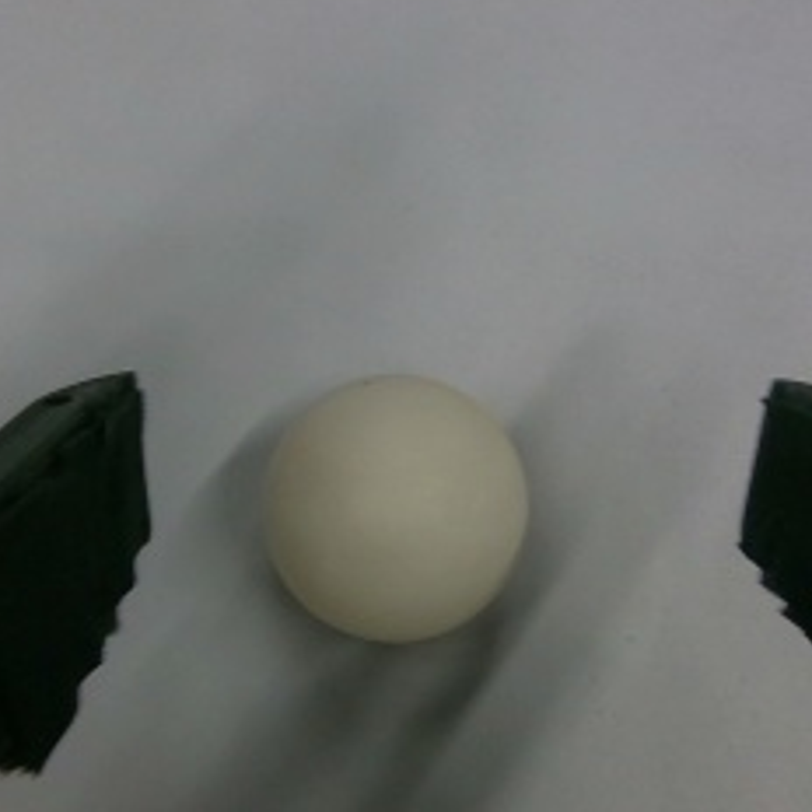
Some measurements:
### Would the small white ball go between two walls 0.09 meters apart? True or false?
True.

### Which sits in front relative to the camera, the white bench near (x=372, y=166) or the small white ball? Use a full sentence.
Of the small white ball and the white bench, the one nearer the lens is the small white ball.

### how far apart the white bench and the small white ball near (x=397, y=505)
Use a full sentence.
The 3D distance between the white bench and the small white ball comes to 0.08 meters.

